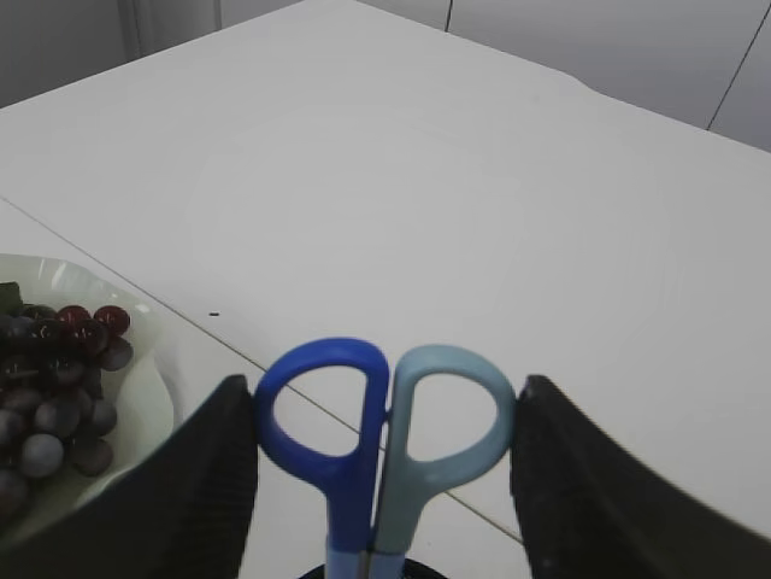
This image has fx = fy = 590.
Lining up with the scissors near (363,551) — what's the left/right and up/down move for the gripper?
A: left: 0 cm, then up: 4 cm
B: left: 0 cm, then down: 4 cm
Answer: B
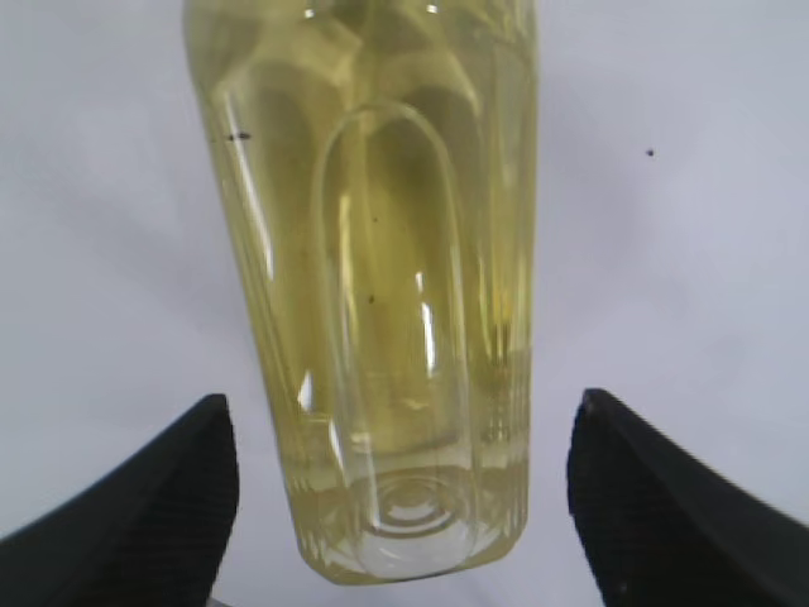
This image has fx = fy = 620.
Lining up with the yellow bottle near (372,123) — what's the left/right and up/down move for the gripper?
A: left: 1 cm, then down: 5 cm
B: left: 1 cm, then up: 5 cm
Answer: B
